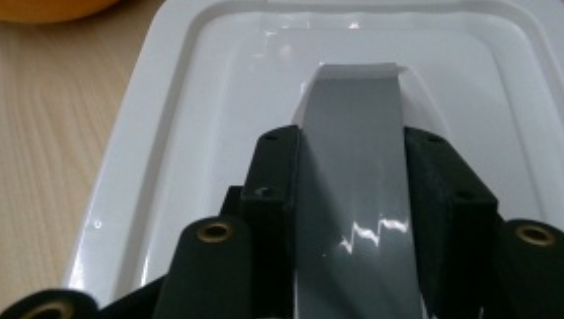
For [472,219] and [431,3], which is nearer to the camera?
[472,219]

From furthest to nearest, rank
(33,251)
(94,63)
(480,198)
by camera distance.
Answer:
1. (94,63)
2. (33,251)
3. (480,198)

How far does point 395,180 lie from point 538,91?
0.11 meters

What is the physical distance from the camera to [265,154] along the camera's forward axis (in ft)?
0.28

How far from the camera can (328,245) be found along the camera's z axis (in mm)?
81

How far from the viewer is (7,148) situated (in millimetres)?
216

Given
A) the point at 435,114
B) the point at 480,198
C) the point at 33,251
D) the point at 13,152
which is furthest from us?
the point at 13,152

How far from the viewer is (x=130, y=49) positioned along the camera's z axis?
235mm

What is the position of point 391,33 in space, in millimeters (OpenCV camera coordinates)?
(44, -51, 173)

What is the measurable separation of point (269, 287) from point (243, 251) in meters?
0.01

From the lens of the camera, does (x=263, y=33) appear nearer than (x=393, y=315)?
No

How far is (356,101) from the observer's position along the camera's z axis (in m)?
0.10

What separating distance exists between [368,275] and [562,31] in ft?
0.47

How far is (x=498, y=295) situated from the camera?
0.06 metres

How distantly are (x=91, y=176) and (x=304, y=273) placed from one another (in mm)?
144

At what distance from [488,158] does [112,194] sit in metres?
0.13

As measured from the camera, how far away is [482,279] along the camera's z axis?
2.80 inches

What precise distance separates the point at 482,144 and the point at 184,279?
12.4cm

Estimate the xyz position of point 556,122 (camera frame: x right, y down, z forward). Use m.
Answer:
(0.096, -0.013, 0.147)

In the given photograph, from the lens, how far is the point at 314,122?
0.315 feet

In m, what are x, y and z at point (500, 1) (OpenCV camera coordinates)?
(0.092, -0.067, 0.175)

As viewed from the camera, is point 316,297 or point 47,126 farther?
point 47,126

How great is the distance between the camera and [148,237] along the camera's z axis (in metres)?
0.15
